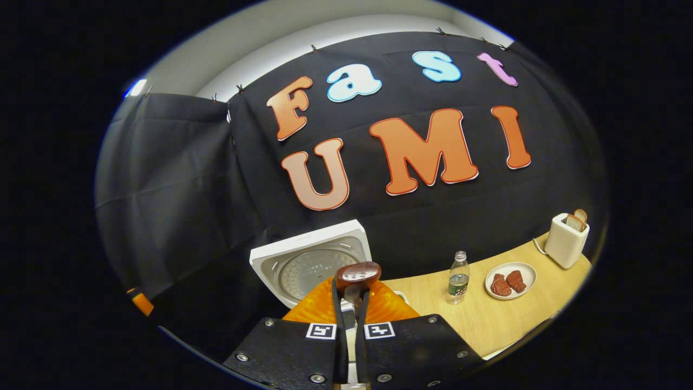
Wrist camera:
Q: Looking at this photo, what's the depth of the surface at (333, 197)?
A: ~29.3 inches
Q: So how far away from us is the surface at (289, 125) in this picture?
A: ~29.3 inches
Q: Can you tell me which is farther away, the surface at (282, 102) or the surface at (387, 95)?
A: the surface at (282, 102)
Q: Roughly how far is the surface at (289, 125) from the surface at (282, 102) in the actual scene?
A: ~6.9 inches
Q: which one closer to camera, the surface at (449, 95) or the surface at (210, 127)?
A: the surface at (449, 95)
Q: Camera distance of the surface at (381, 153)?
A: ~24.6 inches
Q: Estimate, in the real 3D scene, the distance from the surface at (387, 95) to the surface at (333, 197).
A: ~21.4 inches
